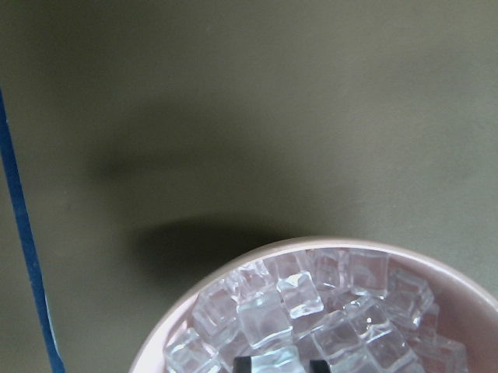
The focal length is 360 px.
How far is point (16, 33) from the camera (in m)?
0.248
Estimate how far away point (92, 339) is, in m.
0.266
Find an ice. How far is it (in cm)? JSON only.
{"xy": [367, 271], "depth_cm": 19.7}
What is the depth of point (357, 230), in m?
0.253
